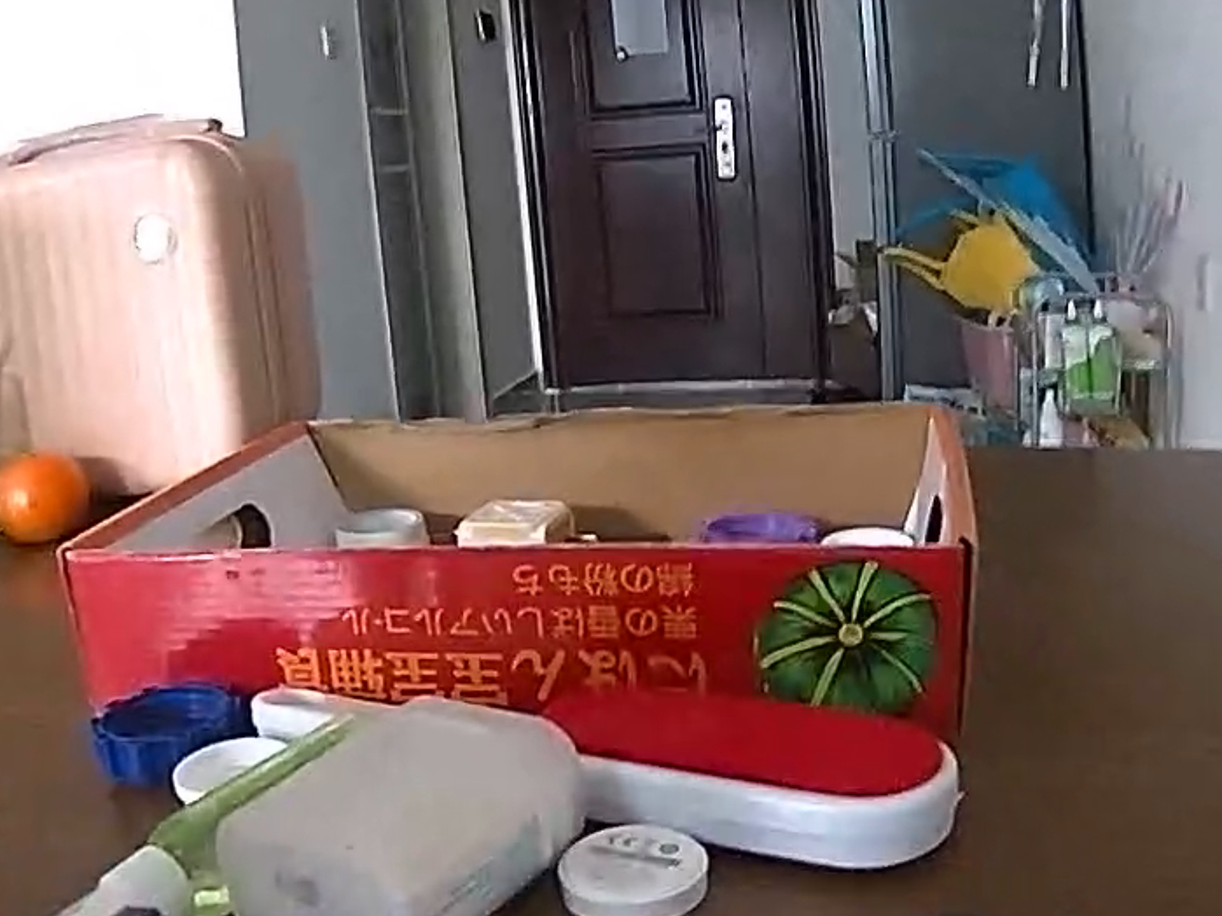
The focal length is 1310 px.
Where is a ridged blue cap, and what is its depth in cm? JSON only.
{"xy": [152, 729], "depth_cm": 45.4}
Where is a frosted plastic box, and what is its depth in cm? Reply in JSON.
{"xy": [402, 839], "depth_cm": 31.9}
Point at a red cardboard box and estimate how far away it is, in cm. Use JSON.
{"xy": [516, 647], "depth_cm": 43.1}
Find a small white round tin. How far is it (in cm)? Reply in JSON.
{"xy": [633, 874], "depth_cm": 34.1}
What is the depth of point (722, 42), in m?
4.57
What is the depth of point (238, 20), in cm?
280.4
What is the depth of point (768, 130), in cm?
465.0
